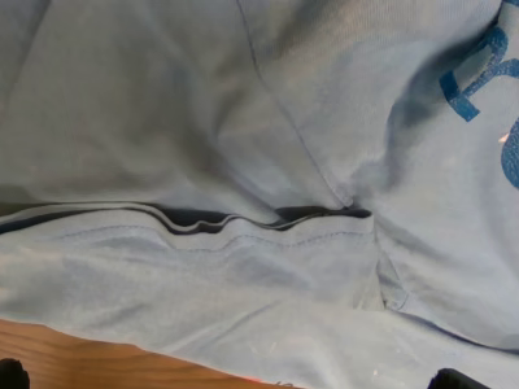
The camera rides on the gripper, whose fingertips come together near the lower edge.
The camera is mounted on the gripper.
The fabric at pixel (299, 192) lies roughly 5 inches from the fingertips.
